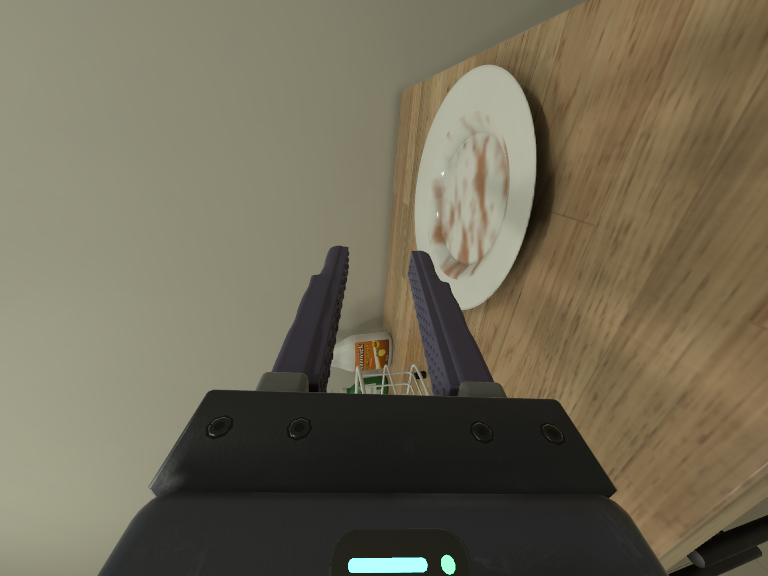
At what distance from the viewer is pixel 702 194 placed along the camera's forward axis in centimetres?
13.2

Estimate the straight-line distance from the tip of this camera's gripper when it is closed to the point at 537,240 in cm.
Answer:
14.9

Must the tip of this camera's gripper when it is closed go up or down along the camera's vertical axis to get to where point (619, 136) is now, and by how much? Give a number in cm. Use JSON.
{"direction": "up", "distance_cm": 7.5}

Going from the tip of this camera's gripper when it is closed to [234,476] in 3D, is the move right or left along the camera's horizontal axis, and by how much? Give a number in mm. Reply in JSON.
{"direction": "left", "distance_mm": 22}

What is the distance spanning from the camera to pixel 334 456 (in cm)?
5.0

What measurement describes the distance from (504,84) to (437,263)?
8.07 inches

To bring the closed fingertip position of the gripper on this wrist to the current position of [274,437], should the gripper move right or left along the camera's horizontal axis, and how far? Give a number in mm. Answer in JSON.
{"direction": "left", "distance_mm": 18}

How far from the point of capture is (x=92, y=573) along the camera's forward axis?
3.466ft

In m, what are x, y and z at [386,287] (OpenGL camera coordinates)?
(0.007, 0.001, -0.743)

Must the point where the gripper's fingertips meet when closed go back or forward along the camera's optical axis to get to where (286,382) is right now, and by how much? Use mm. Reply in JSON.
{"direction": "back", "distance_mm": 95}

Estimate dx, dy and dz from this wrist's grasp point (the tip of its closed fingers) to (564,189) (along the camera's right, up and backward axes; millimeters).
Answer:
(138, 57, -37)

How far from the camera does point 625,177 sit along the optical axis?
164 millimetres

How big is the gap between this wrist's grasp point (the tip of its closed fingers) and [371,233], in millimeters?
523

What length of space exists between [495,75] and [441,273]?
0.21 metres

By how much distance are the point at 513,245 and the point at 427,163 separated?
219mm

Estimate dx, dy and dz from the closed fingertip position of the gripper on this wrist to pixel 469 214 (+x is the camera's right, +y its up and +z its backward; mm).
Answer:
(103, 69, -152)

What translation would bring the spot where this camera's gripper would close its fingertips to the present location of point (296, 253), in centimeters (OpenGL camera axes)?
(-20.6, 6.6, -48.8)

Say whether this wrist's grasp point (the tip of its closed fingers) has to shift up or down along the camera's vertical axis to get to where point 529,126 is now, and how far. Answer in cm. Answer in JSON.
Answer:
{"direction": "up", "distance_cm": 10.2}

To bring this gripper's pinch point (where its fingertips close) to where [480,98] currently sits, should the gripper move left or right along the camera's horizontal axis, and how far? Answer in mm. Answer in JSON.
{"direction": "right", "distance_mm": 95}

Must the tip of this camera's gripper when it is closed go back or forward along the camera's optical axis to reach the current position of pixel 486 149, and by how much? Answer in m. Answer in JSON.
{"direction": "forward", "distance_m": 0.115}
